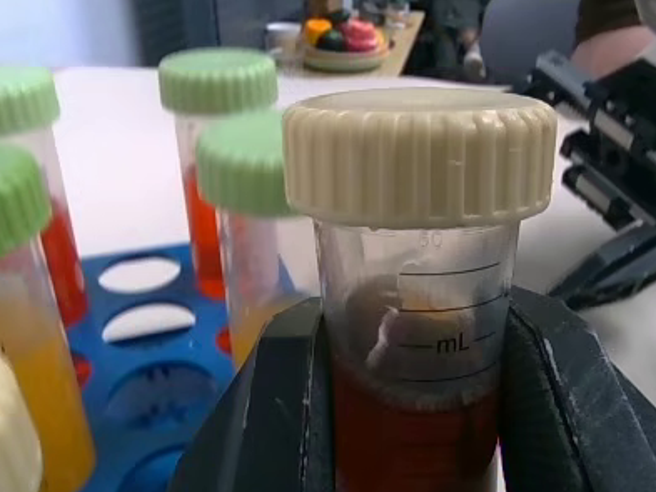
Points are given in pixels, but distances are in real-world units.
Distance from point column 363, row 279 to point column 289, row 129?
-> 2.0 cm
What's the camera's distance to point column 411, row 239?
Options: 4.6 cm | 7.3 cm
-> 7.3 cm
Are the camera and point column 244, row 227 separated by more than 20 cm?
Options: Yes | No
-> No
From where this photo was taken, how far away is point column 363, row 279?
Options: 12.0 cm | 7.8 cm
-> 7.8 cm
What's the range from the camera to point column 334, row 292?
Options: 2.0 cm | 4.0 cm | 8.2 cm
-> 8.2 cm
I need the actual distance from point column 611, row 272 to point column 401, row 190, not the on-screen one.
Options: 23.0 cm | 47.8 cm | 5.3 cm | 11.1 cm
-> 23.0 cm
